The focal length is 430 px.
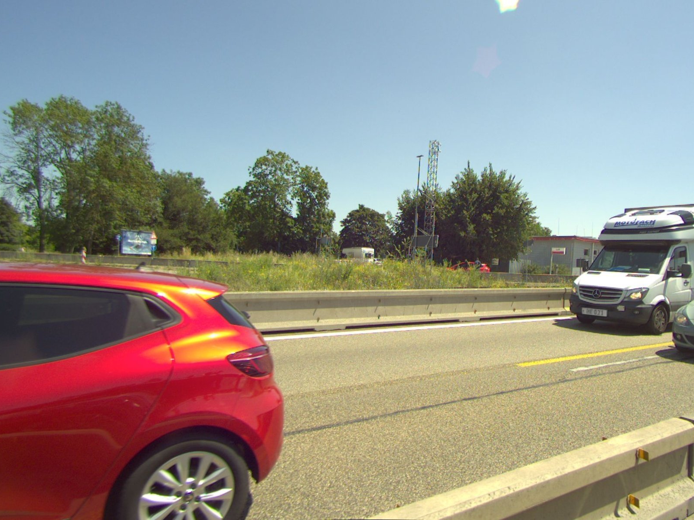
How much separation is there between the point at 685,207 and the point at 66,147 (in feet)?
196

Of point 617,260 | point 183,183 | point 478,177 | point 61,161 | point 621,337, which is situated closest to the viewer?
point 621,337

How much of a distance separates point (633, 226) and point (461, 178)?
25.6m

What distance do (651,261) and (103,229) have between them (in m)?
65.9

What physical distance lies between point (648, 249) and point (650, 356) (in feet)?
21.3

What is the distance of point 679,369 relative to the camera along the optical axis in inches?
236

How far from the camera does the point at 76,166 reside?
50.5 metres

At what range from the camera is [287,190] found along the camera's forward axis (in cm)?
5446

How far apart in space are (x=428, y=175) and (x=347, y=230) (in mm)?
33790

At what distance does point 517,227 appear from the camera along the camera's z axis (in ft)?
113

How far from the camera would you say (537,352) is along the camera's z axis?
278 inches

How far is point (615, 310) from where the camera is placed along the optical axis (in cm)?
994

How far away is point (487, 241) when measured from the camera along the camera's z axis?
34.3 metres

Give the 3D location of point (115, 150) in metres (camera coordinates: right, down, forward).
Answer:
(-27.40, -12.46, 52.55)

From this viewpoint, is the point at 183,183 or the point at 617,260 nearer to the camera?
the point at 617,260

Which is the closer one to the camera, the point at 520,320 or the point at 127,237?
the point at 520,320

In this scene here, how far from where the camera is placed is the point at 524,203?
34.8 metres

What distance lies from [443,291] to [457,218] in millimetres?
25825

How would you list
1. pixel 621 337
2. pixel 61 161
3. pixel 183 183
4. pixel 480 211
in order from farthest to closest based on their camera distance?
1. pixel 183 183
2. pixel 61 161
3. pixel 480 211
4. pixel 621 337

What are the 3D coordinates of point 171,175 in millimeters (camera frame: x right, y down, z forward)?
(-26875, -12541, 67530)

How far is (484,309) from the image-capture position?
37.0ft

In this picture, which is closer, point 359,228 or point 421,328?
point 421,328

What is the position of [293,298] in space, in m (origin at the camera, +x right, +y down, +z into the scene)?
(-0.33, 0.23, 2.66)
